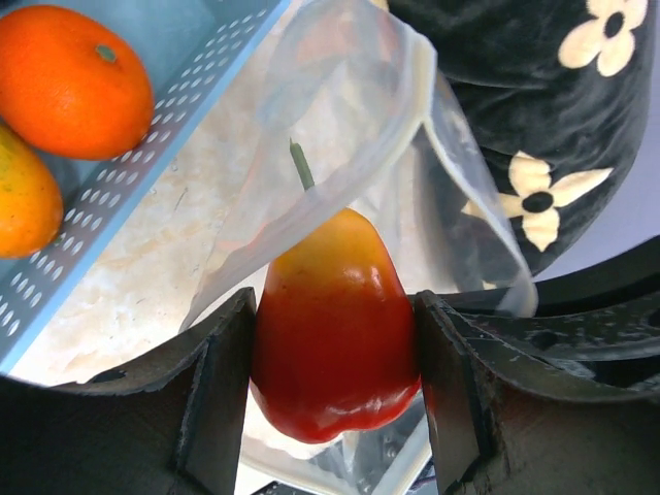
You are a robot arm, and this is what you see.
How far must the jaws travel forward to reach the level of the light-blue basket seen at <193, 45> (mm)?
Something like 216 mm.

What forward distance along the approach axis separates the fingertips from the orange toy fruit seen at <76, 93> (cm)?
9.5 cm or so.

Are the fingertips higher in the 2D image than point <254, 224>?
No.

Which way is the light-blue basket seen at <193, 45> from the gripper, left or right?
Should be left.

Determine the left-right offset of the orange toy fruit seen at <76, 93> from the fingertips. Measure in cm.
Just about 12.5 cm to the left.

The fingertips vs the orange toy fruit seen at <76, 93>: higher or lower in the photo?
In the photo, the fingertips appear lower than the orange toy fruit seen at <76, 93>.

